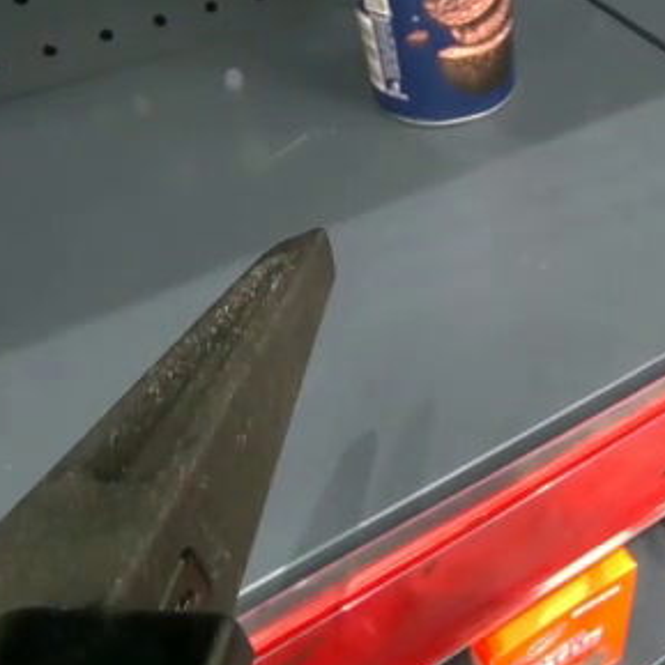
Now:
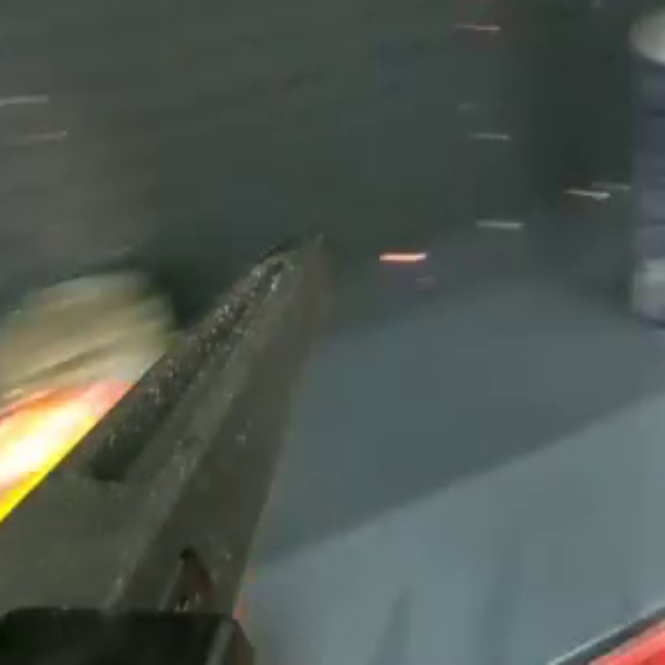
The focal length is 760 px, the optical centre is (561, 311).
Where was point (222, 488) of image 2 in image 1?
on the gripper
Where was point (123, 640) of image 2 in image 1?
on the gripper
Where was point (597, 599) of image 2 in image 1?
hidden
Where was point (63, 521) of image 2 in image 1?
on the gripper
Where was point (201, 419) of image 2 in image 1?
on the gripper
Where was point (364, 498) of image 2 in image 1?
out of view
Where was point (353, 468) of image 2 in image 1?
out of view
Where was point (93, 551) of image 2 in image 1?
on the gripper
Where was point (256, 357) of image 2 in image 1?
on the gripper
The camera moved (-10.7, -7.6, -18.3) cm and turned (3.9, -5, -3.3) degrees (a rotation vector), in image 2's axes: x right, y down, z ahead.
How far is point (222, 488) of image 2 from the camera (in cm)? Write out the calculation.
Same point in image 1: it moves with the camera, so can't triangulate
Depth ≈ 8.7 cm
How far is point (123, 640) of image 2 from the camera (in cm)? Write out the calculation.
Same point in image 1: it moves with the camera, so can't triangulate
Depth ≈ 6.4 cm
